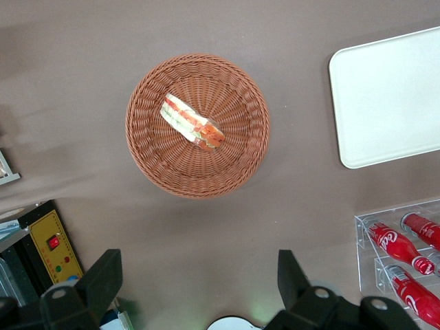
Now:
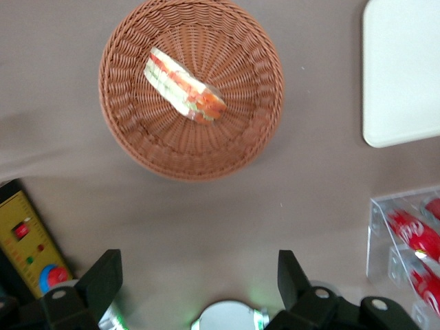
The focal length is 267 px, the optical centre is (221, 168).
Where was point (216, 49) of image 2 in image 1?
[216, 94]
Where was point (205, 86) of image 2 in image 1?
[207, 120]
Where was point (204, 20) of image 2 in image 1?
[206, 73]
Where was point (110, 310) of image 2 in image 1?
[121, 322]
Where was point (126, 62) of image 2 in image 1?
[147, 104]
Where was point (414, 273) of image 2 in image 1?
[395, 279]
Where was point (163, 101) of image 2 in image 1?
[175, 134]
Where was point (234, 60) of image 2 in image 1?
[230, 102]
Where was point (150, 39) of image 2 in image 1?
[166, 87]
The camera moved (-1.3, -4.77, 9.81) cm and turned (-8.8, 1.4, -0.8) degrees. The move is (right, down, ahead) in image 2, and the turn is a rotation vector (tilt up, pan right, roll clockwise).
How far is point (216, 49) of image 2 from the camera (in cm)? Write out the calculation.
Same point in image 1: (216, 94)
Lens distortion: small
Corrected for the turn = (216, 94) rotated by (8.8, -1.4, 0.8) degrees = (210, 47)
Disparity in x = 210 - 216 = -6 px, too small to triangulate
Depth by eye: about 43.8 cm
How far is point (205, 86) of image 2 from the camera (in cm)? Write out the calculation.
Same point in image 1: (207, 120)
Lens distortion: small
Corrected for the turn = (207, 120) rotated by (8.8, -1.4, 0.8) degrees = (201, 76)
Disparity in y = 76 - 86 = -10 px
Pixels from centre = 76 - 168 = -92 px
Depth = (focal length * move down - pixels from centre * move ahead) / disparity = (267 * (-4.77) - (-92) * 9.81) / (-10) = (-1273.59 - (-902.52)) / (-10) = -371.07 / (-10) = 37.1 cm
